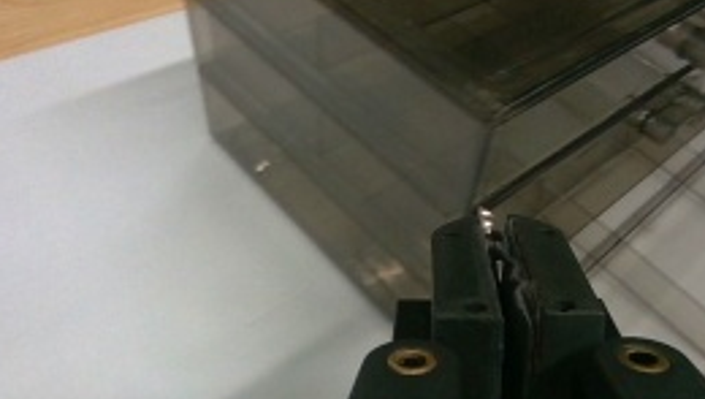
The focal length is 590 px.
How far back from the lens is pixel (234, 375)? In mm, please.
191 mm
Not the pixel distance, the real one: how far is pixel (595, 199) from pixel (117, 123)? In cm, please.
20.5 cm
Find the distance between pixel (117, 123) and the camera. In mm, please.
263 mm
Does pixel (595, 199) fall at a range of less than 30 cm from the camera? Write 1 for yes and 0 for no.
1
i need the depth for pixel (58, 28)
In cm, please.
33.7 cm
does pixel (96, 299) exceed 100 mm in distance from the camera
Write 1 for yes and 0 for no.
1
